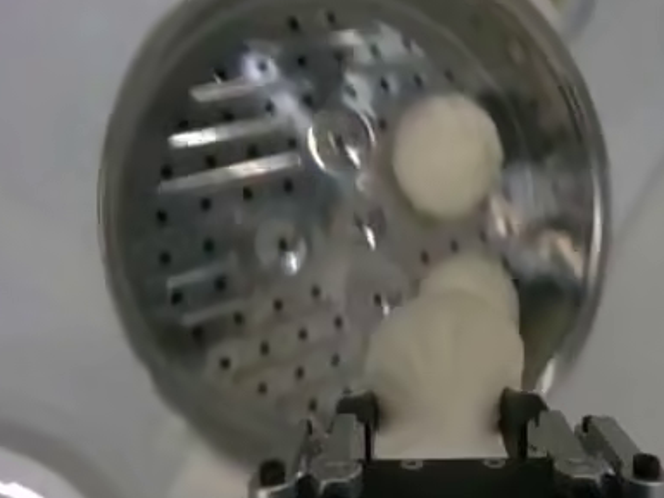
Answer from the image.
Prompt: The spot at 23,286 closer than 190 mm to the lens?
Response: No

Prompt: What's the range from the camera to the spot at 154,231? I need it in mm. Reply in plain English.
Response: The depth is 331 mm.

Prompt: How distant is the spot at 9,240 from the spot at 23,286? I need it in mm. Reply in plain English.
Response: roughly 35 mm

